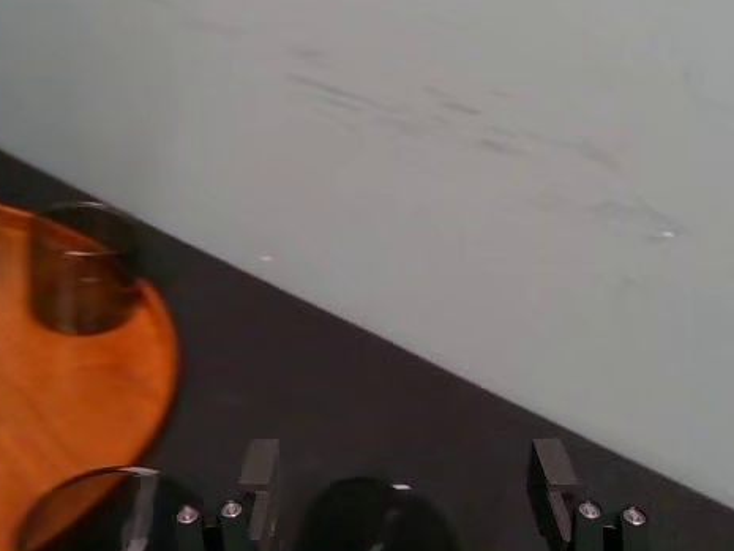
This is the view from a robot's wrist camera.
> Check whether pixel (33, 386) lies at a greater depth than pixel (528, 206).
no
> Check whether pixel (172, 111) lies at a greater depth than pixel (591, 453).
yes
> Check whether pixel (218, 398) lies at a greater depth than pixel (168, 7).
no
> I want to know how far pixel (245, 2) is from the camera.
45.1 cm
